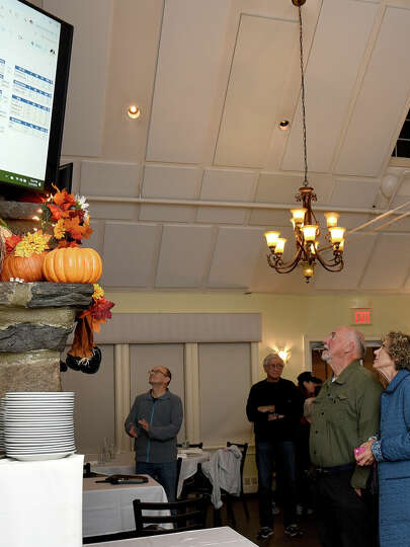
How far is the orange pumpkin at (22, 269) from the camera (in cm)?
216.4
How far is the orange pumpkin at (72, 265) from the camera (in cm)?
214.6
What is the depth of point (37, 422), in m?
1.890
